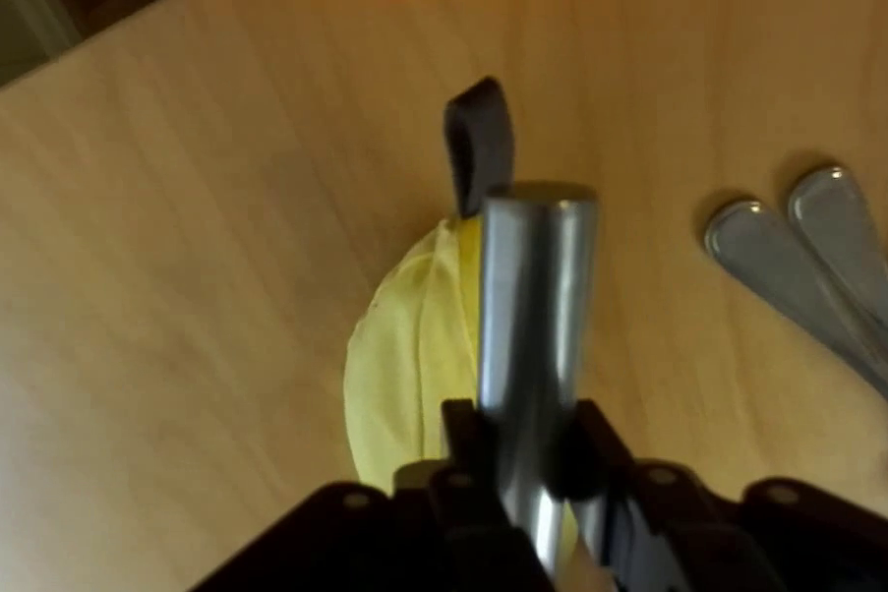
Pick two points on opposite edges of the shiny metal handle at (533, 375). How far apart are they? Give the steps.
Actual span: about 2.0 cm
Opposite edges: (478, 370), (574, 379)
Span in the image = sqrt((574 - 478)^2 + (379 - 370)^2) = 96 px
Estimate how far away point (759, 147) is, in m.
0.247
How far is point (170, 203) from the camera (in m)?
0.273
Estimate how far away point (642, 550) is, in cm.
11.6
